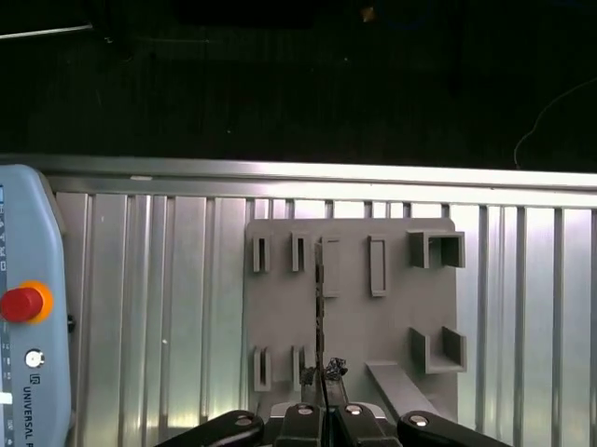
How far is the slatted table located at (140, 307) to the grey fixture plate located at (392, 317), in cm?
Straight line: 24.8 cm.
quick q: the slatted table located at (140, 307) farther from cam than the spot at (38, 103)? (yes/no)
no
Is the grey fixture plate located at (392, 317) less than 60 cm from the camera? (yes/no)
yes
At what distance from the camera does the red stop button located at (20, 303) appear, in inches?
Roughly 11.9 in from the viewpoint.
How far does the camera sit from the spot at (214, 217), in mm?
Depth: 370 mm.
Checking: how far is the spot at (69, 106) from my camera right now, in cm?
Its depth is about 117.0 cm.
